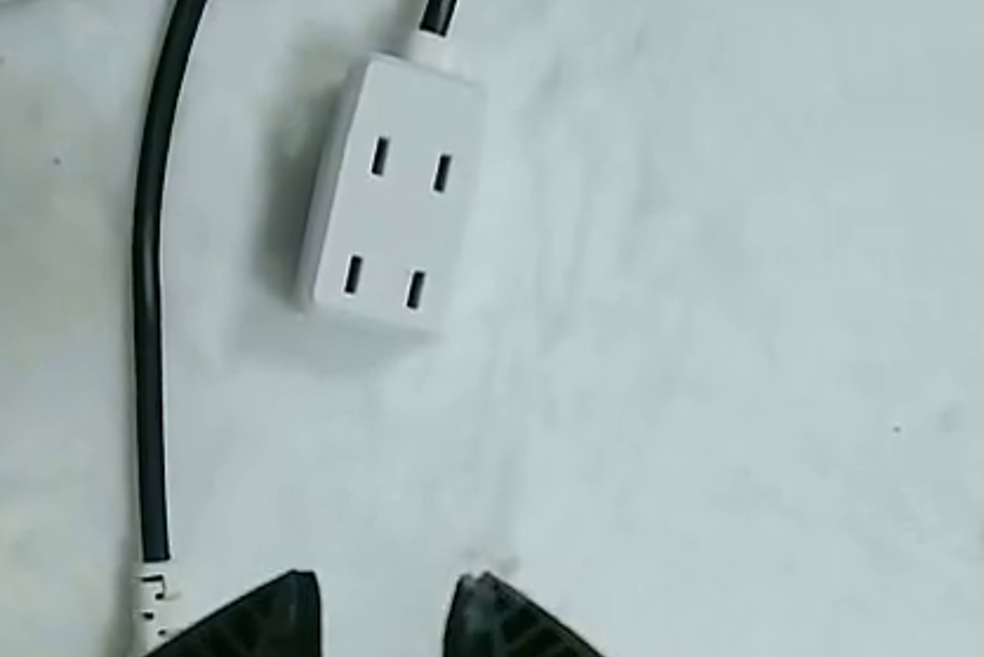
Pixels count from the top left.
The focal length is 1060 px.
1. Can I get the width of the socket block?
The socket block: about 1.1 inches.
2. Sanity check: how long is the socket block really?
Around 1.8 inches, longest side.
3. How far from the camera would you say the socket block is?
I'd say 7.6 inches.
